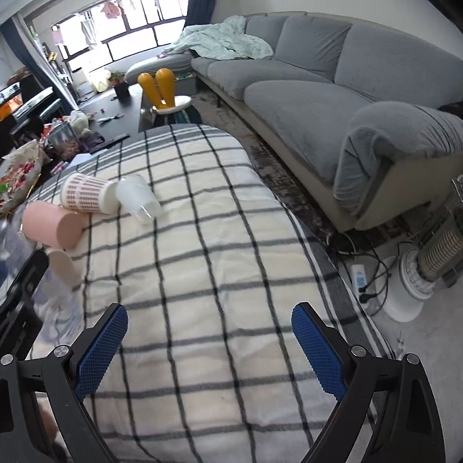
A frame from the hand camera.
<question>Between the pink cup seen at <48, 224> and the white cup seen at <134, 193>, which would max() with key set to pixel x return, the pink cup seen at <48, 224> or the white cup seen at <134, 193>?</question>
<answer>the white cup</answer>
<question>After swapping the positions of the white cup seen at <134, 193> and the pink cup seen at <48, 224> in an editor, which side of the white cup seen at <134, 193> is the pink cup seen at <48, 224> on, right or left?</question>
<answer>right</answer>
